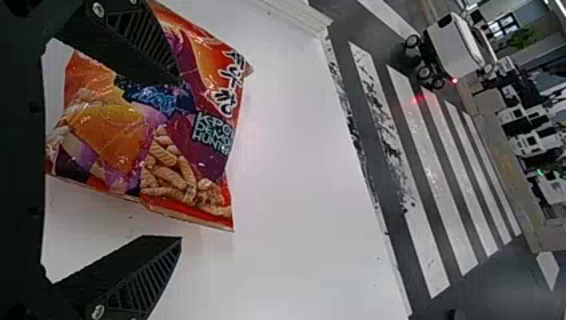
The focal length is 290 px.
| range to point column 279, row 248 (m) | 0.34 |
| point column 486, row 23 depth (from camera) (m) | 11.54 |
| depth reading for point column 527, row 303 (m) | 3.60 |
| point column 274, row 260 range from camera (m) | 0.33 |
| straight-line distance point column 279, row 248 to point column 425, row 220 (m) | 2.44 |
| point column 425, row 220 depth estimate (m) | 2.44 |
